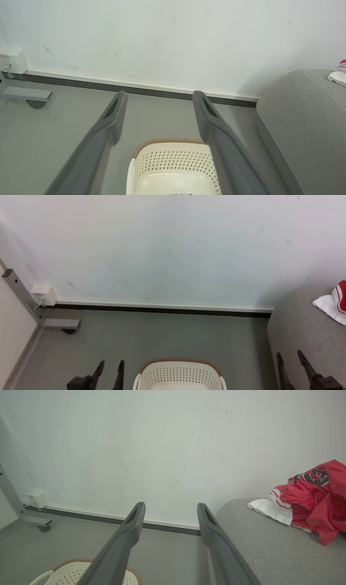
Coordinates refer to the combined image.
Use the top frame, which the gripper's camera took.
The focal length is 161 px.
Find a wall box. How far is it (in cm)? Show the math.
Location: (11, 59)
Edge pixels: (6, 46), (17, 73)
Apparent size = sqrt((17 - 6)^2 + (73 - 46)^2) = 29 px
True size: about 11.1 cm
Distance = focal length * true size / apparent size = 161 * 11.1 / 29 = 61.6 cm
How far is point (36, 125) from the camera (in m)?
0.57
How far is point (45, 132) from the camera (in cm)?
55.7
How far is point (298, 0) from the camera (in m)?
0.53
